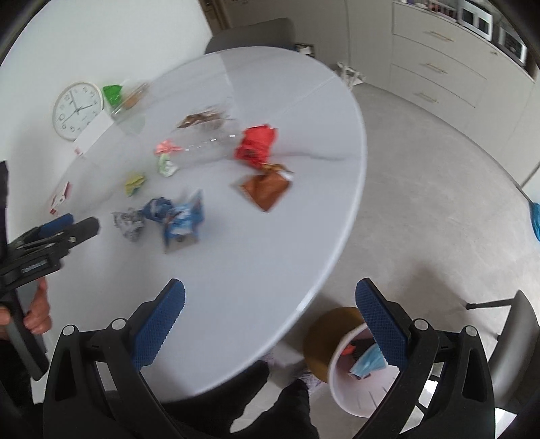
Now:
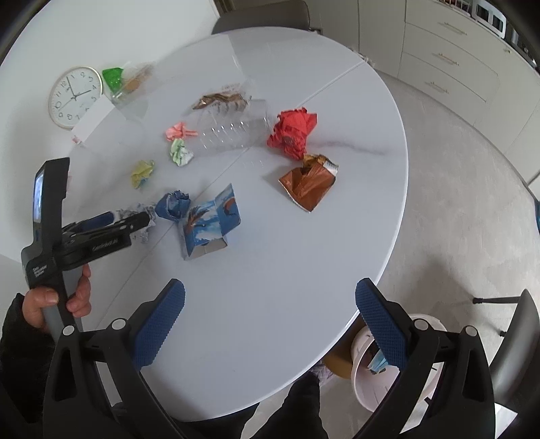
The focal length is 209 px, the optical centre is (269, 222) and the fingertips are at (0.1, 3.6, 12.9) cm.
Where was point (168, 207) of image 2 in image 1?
[154, 210]
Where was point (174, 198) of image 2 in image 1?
[159, 203]
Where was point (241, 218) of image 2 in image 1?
[205, 217]
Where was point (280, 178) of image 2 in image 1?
[243, 184]
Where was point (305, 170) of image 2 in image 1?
[264, 177]
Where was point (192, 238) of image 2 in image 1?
[169, 234]
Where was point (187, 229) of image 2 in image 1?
[166, 227]
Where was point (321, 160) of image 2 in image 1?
[277, 168]
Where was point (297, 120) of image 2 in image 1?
[259, 135]
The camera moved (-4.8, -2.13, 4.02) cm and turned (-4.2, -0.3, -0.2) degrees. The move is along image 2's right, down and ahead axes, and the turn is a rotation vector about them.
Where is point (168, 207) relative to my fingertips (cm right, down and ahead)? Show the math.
In image 1: (154, 210)
Lens distortion: too large to triangulate
Depth by eye ≈ 23.9 cm
Right of the camera ≈ -12.6 cm
Down from the camera ≈ -1.9 cm
Offset = (right, down, depth) - fingertips = (-12.6, -1.9, 23.9) - (0.1, 3.6, 12.9) = (-12.7, -5.5, 11.0) cm
Is that point where the fingertips would close? no
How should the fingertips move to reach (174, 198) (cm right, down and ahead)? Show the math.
In image 1: (159, 203)
Lens distortion: too large to triangulate
Depth by eye ≈ 24.9 cm
Right of the camera ≈ -12.3 cm
Down from the camera ≈ -3.2 cm
Offset = (right, down, depth) - fingertips = (-12.3, -3.2, 24.9) - (0.1, 3.6, 12.9) = (-12.4, -6.8, 12.0) cm
Is that point where the fingertips would close? no
